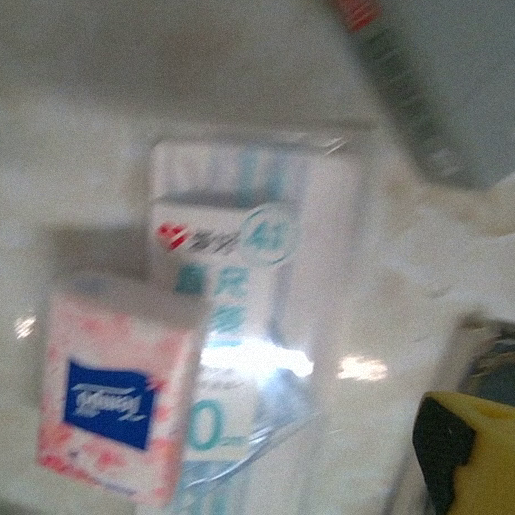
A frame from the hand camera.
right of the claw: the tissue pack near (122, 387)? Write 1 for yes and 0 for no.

0

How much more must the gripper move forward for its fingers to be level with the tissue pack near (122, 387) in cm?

4.1 cm

